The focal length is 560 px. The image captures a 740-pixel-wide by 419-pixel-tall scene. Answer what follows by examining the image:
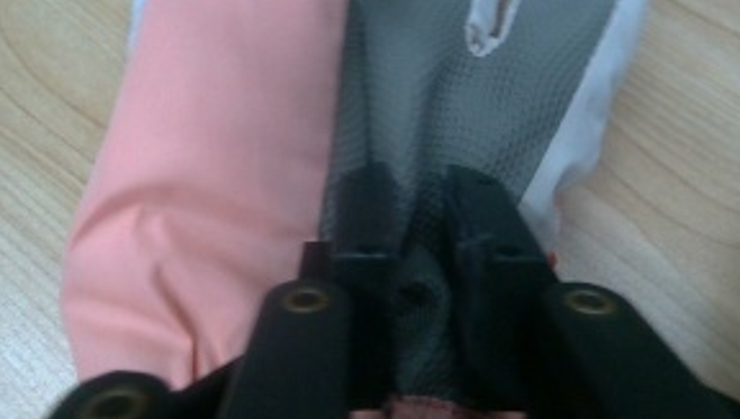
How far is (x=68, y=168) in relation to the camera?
0.133 m

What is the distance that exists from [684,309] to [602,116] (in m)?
0.046

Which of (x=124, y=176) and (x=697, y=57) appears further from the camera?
(x=697, y=57)

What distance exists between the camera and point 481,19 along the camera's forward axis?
0.428 feet

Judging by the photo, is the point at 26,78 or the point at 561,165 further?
the point at 26,78

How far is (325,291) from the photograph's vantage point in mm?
73

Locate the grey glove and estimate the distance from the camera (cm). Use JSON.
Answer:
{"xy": [484, 47], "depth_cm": 12.6}

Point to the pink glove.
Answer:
(227, 75)

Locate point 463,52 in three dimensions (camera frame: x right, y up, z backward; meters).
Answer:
(0.021, 0.035, -0.125)

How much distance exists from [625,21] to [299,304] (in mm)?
90

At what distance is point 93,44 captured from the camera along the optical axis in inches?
5.64

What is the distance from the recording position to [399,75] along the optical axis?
121 millimetres

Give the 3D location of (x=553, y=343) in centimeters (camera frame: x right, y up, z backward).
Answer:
(2.2, -1.6, -6.8)

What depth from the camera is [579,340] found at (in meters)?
0.064

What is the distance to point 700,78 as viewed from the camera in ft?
0.456

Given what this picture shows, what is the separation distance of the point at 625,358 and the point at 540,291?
0.61 inches

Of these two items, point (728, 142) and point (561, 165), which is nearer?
point (561, 165)

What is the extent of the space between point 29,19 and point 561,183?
142 mm

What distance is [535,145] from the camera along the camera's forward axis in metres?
0.111
